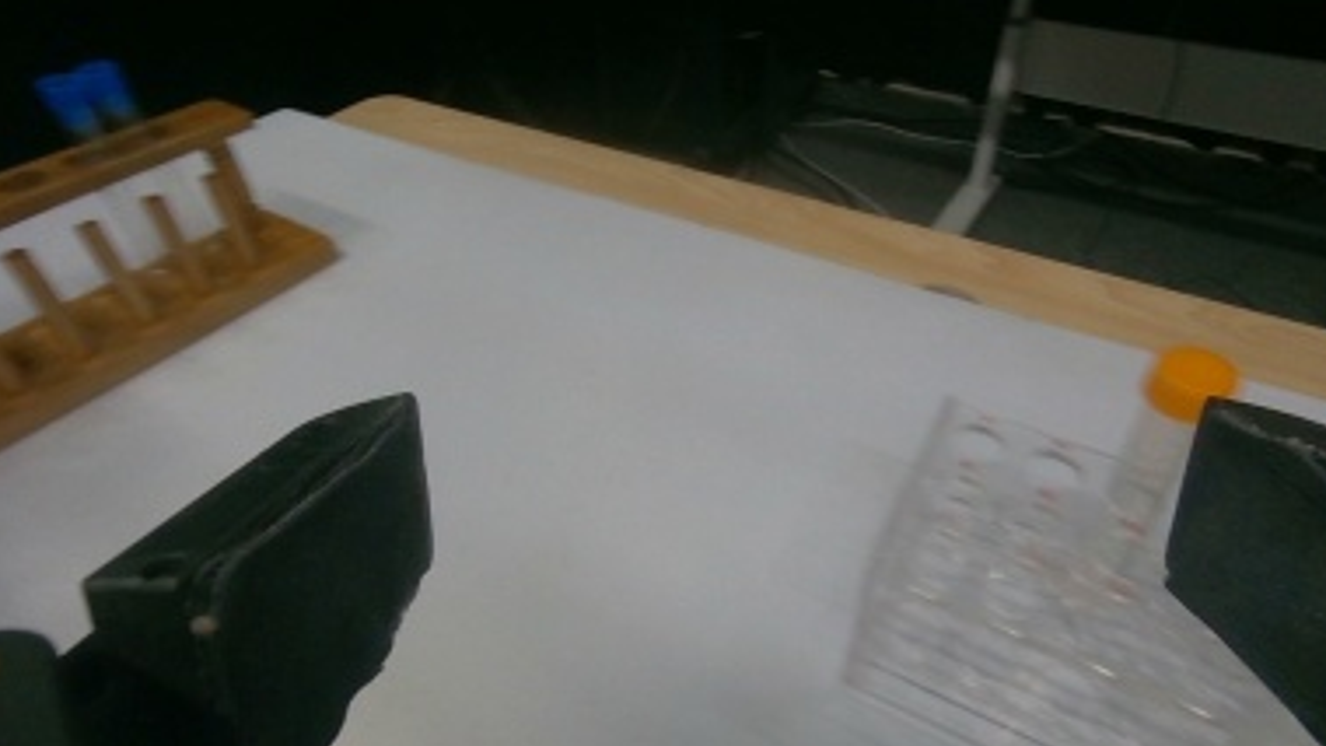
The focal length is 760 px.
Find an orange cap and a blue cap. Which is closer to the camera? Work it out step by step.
Orange cap: at (1191, 376), depth ~ 19.5 cm
Blue cap: at (57, 89), depth ~ 34.8 cm
Depths: 19.5 < 34.8
Answer: orange cap
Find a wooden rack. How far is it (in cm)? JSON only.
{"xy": [99, 334], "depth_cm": 37.9}
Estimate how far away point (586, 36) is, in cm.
157.8
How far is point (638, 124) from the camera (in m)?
1.668
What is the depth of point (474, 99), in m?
1.671
